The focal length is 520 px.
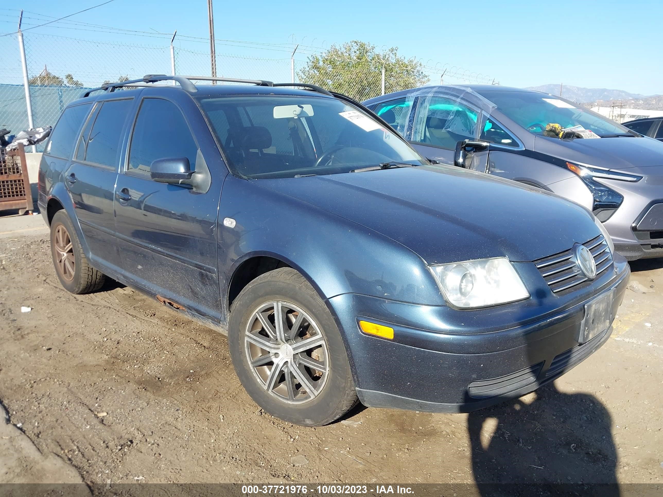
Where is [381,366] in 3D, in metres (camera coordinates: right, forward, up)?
(0.21, 2.21, -0.50)

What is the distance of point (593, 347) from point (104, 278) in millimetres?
3844

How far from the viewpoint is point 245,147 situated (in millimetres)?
3045

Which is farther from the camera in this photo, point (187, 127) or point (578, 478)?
point (187, 127)

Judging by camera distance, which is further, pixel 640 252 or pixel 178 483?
pixel 640 252

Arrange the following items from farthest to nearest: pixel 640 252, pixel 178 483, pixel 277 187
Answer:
pixel 640 252 > pixel 277 187 > pixel 178 483

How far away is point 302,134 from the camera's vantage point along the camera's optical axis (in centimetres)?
341

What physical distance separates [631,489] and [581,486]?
0.20 metres

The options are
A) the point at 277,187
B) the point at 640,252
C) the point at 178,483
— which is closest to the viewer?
the point at 178,483

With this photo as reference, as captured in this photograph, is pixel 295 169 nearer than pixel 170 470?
No

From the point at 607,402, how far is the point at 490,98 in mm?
3477

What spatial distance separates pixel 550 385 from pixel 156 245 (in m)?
2.52

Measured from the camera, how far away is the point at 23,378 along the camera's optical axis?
3186 millimetres

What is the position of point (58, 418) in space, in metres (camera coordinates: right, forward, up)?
(-1.44, 2.76, -0.90)

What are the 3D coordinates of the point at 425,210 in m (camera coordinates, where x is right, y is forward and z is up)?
(0.45, 2.49, 0.18)

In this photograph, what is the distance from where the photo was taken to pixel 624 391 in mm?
3027

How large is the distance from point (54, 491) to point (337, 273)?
4.95 ft

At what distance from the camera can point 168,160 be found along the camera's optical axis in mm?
2918

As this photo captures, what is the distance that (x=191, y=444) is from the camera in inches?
100.0

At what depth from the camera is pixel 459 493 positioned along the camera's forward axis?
2.21 m

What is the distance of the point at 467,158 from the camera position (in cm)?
514

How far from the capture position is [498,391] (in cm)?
219

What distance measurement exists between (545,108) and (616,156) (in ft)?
3.66
